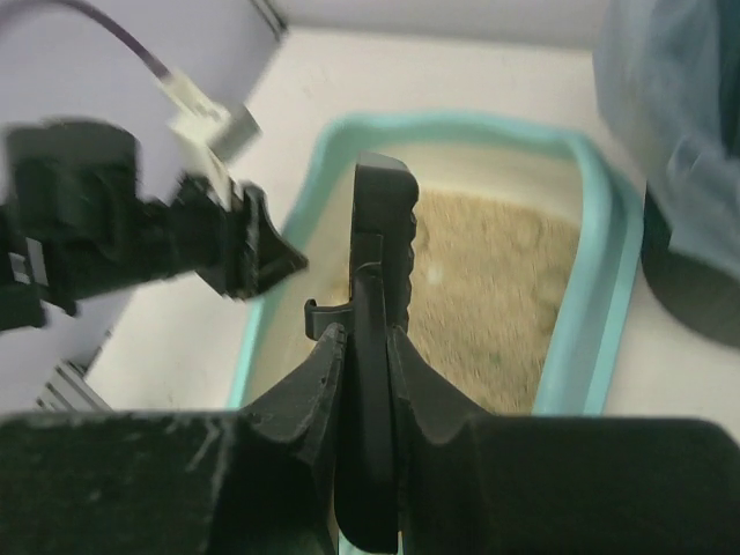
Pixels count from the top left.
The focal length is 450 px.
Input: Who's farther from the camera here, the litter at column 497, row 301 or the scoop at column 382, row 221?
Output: litter
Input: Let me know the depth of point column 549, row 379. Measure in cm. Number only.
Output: 30.3
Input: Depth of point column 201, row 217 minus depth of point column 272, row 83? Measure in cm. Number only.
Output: -42.8
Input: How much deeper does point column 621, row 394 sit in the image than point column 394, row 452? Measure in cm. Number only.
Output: 32.5
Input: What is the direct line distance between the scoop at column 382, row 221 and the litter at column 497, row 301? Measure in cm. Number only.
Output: 32.8
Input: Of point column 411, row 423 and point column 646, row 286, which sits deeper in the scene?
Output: point column 646, row 286
